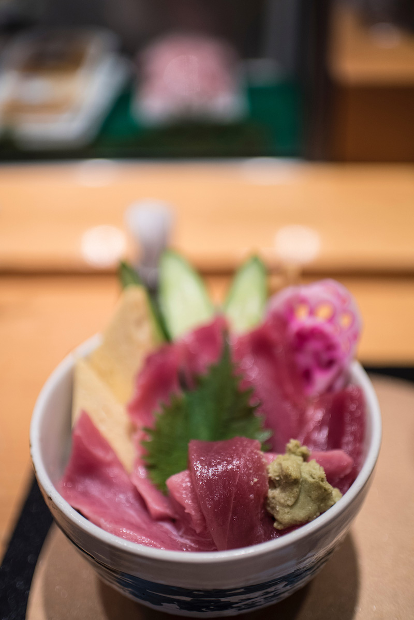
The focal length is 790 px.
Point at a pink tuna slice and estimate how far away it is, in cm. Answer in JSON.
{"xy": [111, 493], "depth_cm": 29.9}
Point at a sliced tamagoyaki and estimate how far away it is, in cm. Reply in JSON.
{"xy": [116, 371], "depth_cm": 33.9}
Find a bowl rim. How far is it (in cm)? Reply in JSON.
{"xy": [196, 555], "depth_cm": 25.4}
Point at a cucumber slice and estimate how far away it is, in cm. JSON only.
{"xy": [182, 296], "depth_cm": 38.9}
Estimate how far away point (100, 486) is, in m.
0.30
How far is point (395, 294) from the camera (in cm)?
51.8
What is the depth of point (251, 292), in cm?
38.9
